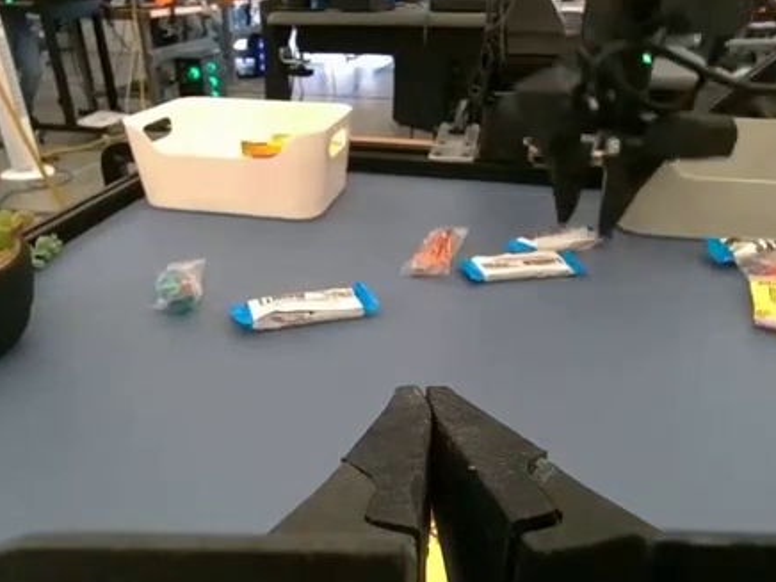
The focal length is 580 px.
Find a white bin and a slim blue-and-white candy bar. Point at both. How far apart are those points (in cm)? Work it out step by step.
White bin: at (202, 177), depth ~ 52.1 cm
Slim blue-and-white candy bar: at (292, 308), depth ~ 36.2 cm
Gap in the image plane ~ 16.1 cm
Depth gap = 52.1 - 36.2 = 15.9 cm
Straight-line distance = sqrt(gap in the image plane**2 + depth gap**2) = sqrt(16.1**2 + 15.9**2) = 22.6 cm
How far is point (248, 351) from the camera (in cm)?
34.4
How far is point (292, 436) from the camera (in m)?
0.278
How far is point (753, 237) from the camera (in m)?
0.481
